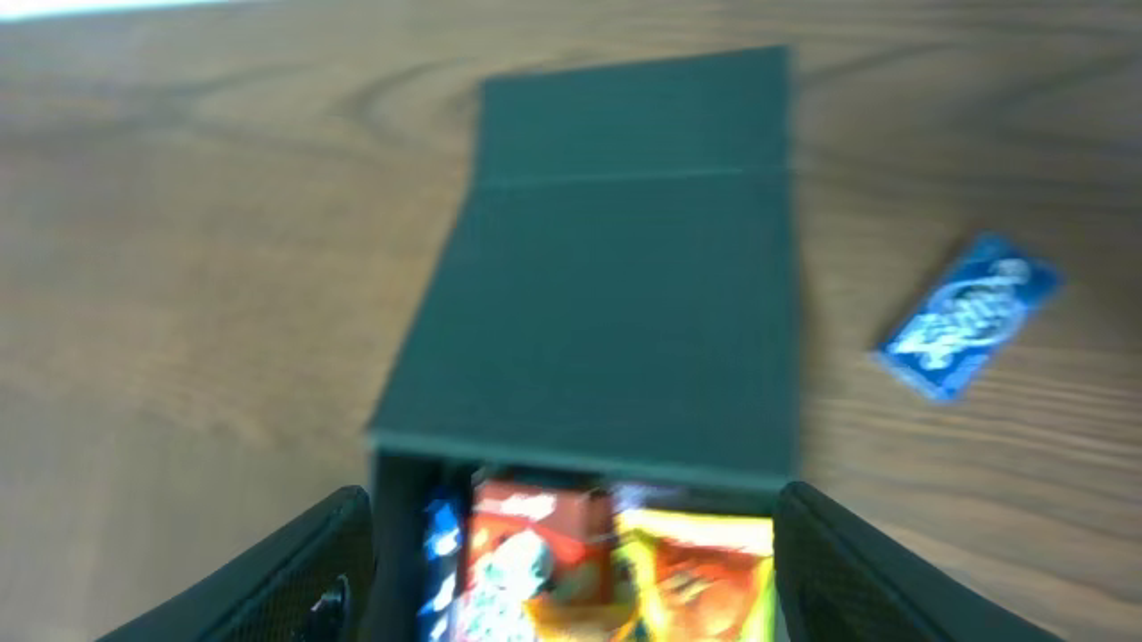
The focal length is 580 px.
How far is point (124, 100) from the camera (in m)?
0.520
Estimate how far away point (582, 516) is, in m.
0.285
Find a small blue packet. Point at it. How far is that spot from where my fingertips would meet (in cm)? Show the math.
Where the fingertips would meet: pixel (564, 530), depth ~ 9.5 cm
Small blue packet: pixel (996, 286), depth ~ 26.7 cm
Forward = object depth - fingertip depth = 26.7 - 9.5 = 17.2 cm
Right of the fingertips ~ 20.1 cm
Down from the fingertips ~ -5.0 cm
Total distance = sqrt(forward**2 + right**2 + down**2) = sqrt(17.2**2 + 20.1**2 + (-5.0)**2) = 26.9 cm
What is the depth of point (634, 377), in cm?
27.1
